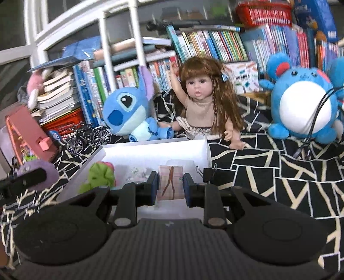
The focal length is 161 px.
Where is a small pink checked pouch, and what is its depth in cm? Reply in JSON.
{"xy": [170, 183], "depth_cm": 12.1}
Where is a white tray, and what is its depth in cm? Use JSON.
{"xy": [150, 150], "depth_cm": 40.0}
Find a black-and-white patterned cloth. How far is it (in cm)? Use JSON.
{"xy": [279, 172], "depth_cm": 25.5}
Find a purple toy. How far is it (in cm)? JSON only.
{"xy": [52, 173], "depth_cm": 16.1}
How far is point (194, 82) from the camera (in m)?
0.358
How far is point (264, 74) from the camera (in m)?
0.415
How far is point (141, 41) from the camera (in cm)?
39.8
